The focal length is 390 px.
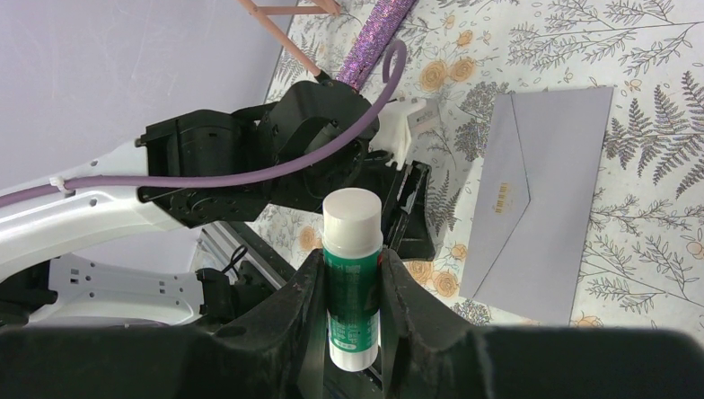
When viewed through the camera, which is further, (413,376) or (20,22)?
(20,22)

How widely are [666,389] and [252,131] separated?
12.61 inches

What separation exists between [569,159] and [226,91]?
669 millimetres

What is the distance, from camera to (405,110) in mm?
357

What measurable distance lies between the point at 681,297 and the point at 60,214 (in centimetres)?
46.5

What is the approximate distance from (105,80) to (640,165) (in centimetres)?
77.0

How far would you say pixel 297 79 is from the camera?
70.1 cm

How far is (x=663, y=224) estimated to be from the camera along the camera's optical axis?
0.302 metres

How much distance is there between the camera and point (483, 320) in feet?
1.291

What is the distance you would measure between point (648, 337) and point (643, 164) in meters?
0.362

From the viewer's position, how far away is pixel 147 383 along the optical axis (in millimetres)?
31

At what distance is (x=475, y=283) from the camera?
40.5 centimetres

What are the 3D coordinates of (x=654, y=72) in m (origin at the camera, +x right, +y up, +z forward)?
(0.254, 0.107, 0.323)

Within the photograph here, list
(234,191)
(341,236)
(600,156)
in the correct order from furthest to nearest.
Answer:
(600,156) → (234,191) → (341,236)

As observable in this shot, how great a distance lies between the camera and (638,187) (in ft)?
1.046

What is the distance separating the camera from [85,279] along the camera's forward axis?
0.416 meters

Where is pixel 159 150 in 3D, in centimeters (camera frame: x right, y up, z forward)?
(-14.5, 3.7, 29.4)

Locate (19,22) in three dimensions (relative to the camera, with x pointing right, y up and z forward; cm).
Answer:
(-49.0, 26.0, 57.7)

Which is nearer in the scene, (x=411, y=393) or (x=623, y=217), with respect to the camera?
(x=411, y=393)

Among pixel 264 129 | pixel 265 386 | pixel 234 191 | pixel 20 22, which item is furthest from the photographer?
pixel 20 22

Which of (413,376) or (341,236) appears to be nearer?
(413,376)

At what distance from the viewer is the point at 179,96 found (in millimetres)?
751

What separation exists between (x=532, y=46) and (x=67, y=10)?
673mm
